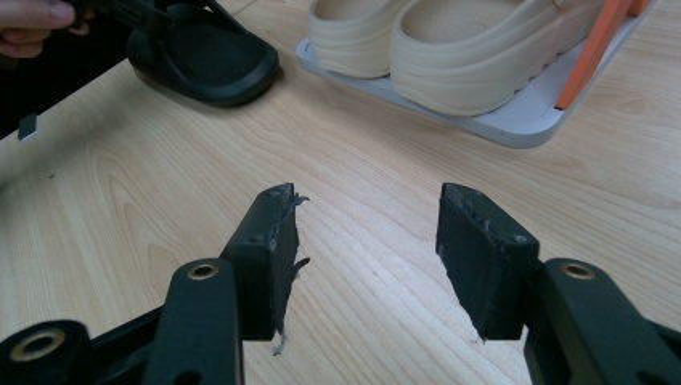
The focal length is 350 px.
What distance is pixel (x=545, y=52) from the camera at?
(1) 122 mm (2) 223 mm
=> 2
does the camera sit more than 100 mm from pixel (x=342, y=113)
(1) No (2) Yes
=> 2
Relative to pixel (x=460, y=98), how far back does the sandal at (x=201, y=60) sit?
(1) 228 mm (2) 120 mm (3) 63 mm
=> 2
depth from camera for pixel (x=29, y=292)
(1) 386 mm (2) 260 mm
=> 2
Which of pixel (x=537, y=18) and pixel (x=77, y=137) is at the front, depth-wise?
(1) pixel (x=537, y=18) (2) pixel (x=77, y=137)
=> 1
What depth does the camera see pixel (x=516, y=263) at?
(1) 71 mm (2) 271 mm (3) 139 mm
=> 1
